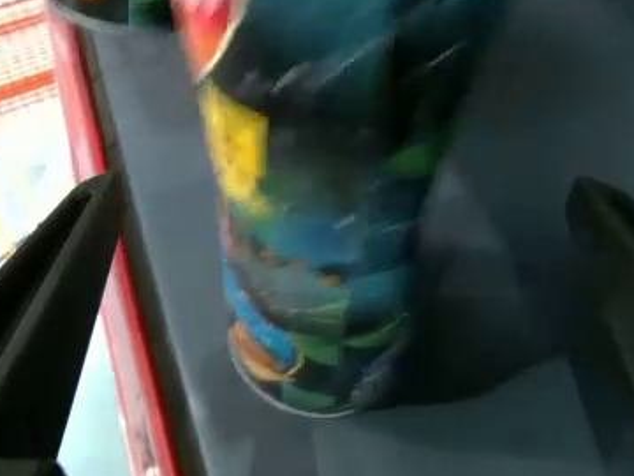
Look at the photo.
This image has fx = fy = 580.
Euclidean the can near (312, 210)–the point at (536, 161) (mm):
191
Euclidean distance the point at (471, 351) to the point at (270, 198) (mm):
136
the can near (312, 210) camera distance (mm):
110
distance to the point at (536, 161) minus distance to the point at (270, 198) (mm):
158
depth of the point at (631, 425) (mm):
204
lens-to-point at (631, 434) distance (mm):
203
